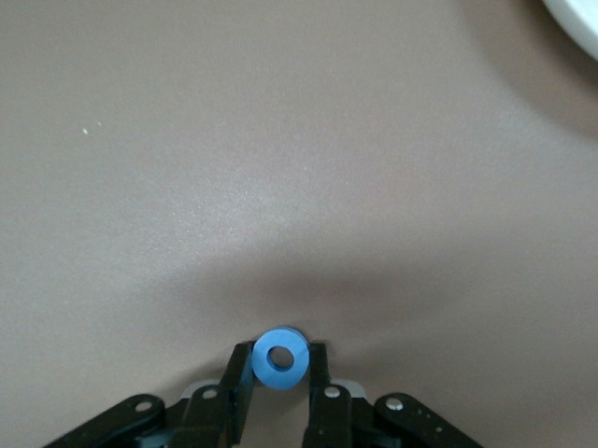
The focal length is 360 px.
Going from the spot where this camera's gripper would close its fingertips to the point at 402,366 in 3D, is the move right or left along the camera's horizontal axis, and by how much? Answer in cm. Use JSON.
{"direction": "right", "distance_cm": 5.6}

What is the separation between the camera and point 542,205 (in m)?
0.174

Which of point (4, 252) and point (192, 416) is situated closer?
point (192, 416)

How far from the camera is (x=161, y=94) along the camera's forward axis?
166 millimetres

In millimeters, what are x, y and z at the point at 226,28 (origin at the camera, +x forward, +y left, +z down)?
(170, 36, -95)

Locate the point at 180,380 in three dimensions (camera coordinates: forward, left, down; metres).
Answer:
(0.158, 0.053, 0.067)

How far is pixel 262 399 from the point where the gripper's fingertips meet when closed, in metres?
0.016

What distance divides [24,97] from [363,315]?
182mm

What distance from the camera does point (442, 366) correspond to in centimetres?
16.6

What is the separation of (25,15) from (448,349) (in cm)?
24.7

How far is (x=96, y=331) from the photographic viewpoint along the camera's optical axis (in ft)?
0.515

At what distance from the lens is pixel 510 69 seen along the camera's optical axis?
0.582 ft

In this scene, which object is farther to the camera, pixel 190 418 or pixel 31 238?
pixel 31 238

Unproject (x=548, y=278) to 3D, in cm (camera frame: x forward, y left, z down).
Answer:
(17.2, -11.8, 2.4)

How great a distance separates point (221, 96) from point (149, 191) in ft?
0.180

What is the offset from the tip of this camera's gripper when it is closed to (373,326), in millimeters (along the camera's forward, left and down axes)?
(1, -43, -17)

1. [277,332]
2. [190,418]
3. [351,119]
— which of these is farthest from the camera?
[351,119]

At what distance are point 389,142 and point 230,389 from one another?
0.126m

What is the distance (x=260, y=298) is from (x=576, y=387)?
0.506 feet

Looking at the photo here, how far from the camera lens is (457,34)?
0.177 m

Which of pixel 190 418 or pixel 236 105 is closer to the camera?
pixel 190 418

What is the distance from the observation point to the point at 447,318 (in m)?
0.167

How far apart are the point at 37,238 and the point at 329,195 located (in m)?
0.131

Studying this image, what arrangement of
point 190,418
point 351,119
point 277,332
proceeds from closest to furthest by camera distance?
point 190,418 → point 277,332 → point 351,119

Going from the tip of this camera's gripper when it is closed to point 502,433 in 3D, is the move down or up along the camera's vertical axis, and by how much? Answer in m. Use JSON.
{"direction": "down", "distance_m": 0.032}

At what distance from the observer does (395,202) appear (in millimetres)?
170

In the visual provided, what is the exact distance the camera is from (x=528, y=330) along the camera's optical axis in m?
0.169
